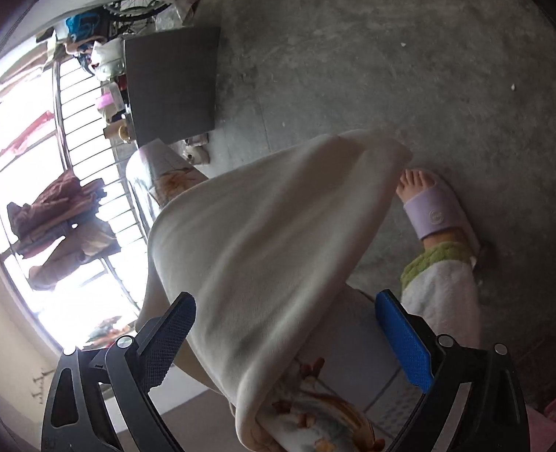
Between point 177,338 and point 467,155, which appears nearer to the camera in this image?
point 177,338

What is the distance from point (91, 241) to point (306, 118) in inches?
58.85

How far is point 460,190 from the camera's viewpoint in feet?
1.148

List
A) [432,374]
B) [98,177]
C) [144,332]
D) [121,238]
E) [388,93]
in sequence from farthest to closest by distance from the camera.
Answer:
[121,238] > [98,177] > [388,93] > [144,332] > [432,374]

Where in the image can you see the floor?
(390, 65)

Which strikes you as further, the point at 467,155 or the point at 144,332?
the point at 467,155

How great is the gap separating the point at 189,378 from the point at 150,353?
4.622 feet

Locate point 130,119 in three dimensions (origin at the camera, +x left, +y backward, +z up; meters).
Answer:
(0.621, -0.722, 0.452)

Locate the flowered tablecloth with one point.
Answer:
[327,414]

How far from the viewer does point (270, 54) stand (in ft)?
1.860

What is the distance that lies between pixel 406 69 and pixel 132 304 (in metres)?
2.650

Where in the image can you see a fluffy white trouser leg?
(441, 296)

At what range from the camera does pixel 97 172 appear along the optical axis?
4.839 feet

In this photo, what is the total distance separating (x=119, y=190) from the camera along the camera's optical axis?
1660 millimetres

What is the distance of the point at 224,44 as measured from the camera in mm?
704

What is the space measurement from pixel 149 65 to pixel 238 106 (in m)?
0.434

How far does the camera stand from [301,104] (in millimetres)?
592

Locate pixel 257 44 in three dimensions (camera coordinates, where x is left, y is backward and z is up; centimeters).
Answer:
(7.7, -58.1, 61.5)

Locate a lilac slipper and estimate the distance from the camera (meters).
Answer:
(438, 212), 0.365 meters

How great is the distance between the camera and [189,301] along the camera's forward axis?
0.107 metres

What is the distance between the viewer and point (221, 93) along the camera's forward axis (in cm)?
89.0
